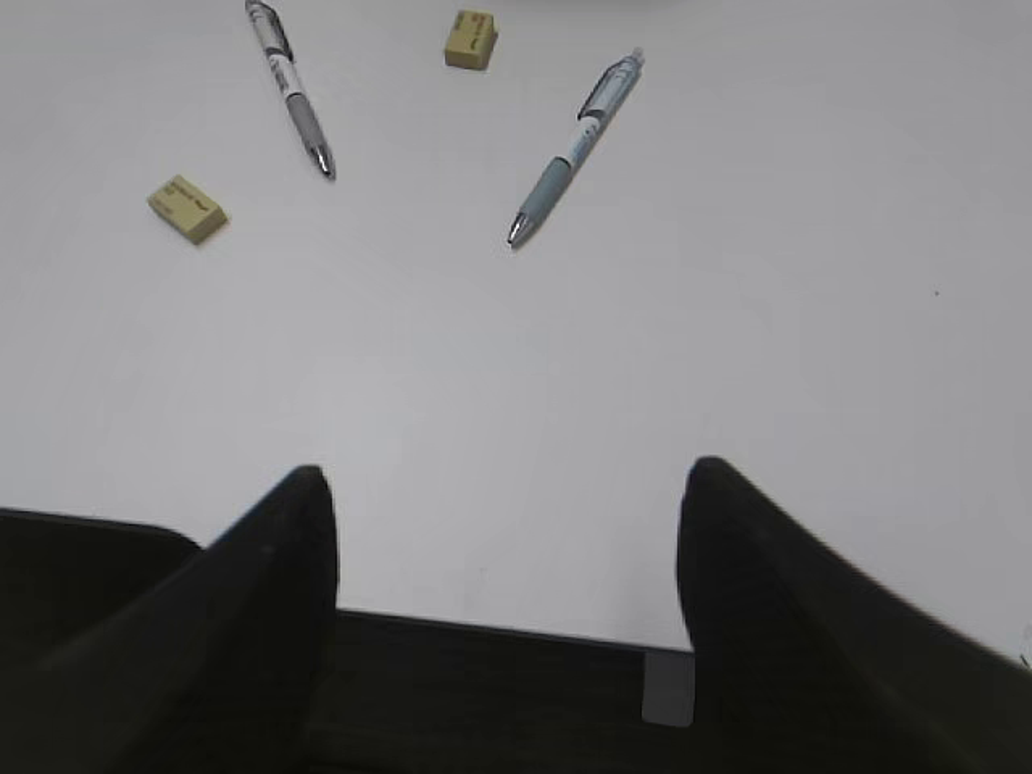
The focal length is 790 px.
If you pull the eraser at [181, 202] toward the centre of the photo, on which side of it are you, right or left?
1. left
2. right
2.

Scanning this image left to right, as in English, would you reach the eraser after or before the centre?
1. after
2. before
2.

